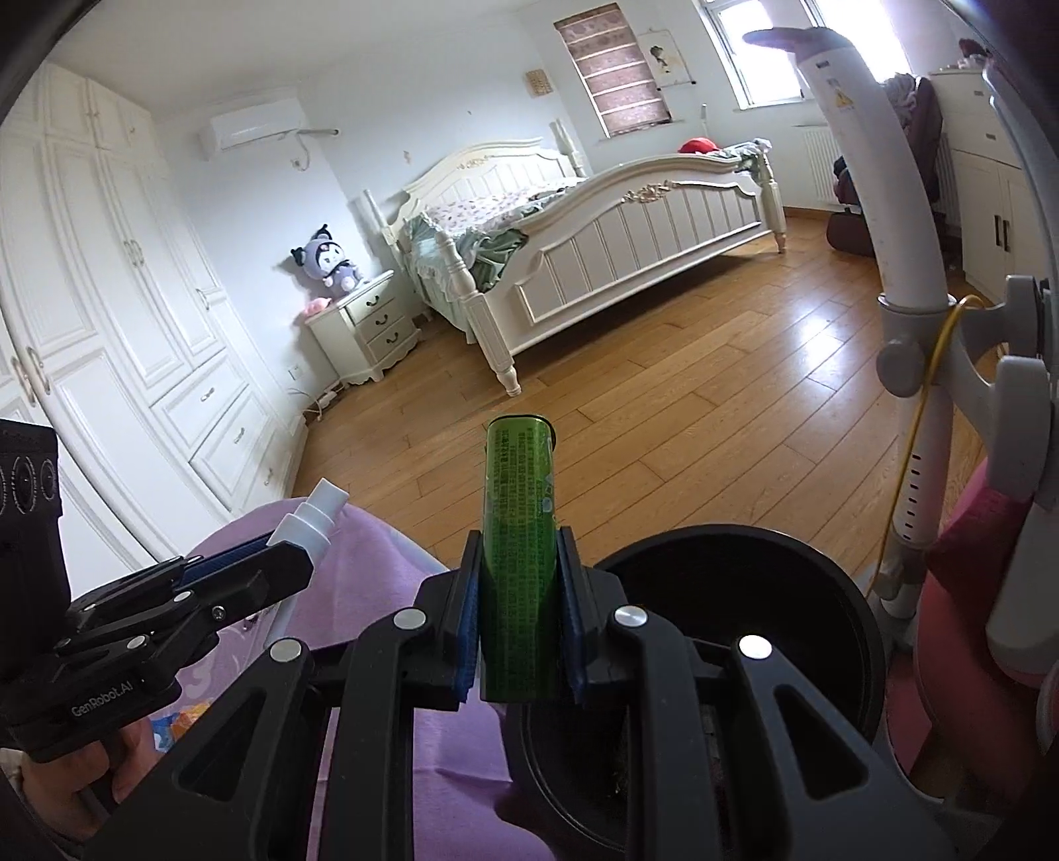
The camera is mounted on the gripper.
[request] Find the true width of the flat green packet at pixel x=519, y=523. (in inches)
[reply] 0.8 inches
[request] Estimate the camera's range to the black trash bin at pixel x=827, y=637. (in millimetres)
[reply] 230 millimetres
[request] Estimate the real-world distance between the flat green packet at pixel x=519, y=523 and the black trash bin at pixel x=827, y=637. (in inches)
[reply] 12.1 inches
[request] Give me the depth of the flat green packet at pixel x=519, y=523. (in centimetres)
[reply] 10.6 centimetres
